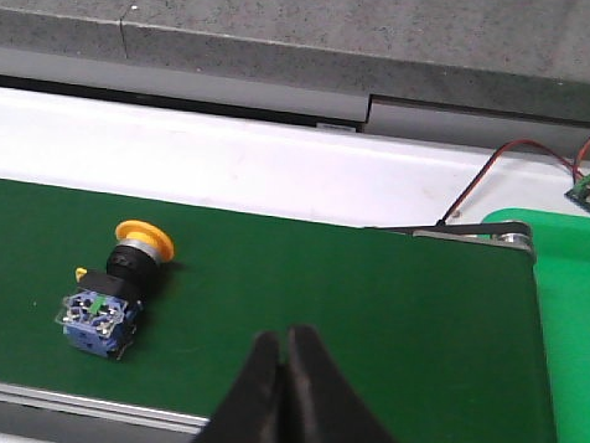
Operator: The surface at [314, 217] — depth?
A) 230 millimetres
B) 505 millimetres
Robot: B
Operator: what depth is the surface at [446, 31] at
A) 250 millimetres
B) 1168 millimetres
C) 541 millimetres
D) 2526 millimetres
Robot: C
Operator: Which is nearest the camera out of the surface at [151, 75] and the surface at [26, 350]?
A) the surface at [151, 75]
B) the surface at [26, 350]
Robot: B
